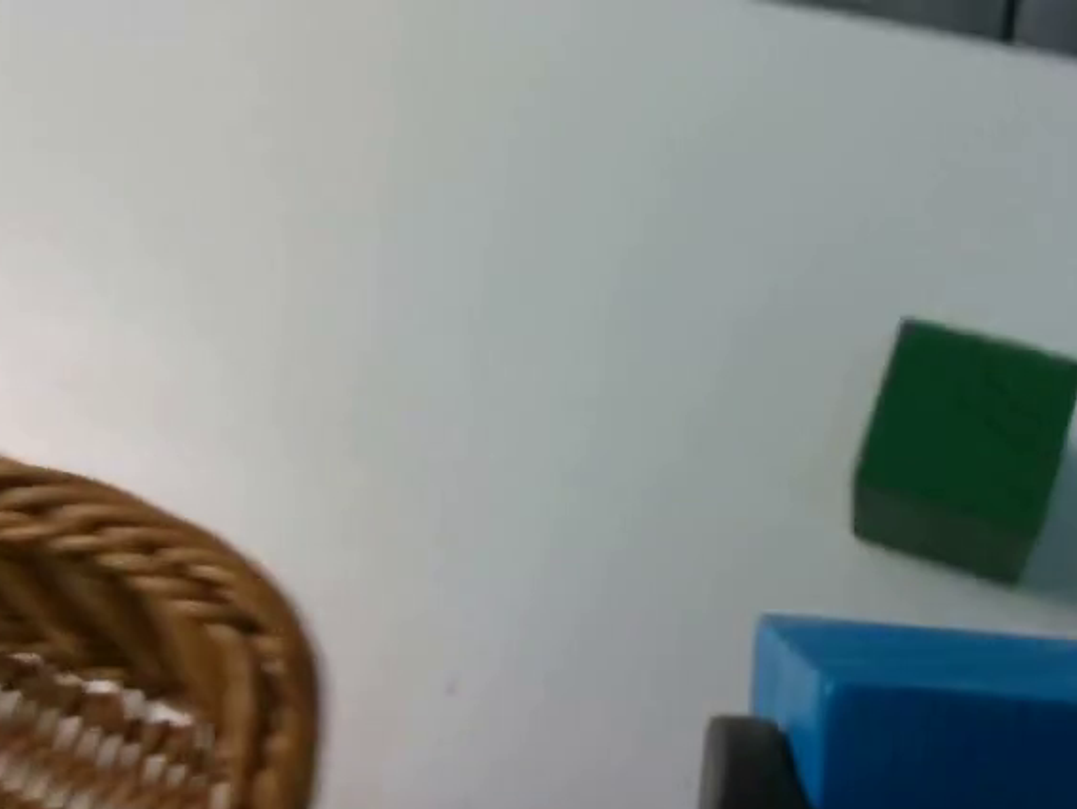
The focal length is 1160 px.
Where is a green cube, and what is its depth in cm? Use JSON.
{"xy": [965, 448], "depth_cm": 30.9}
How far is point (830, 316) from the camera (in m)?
0.38
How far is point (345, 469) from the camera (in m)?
0.40
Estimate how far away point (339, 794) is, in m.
0.36
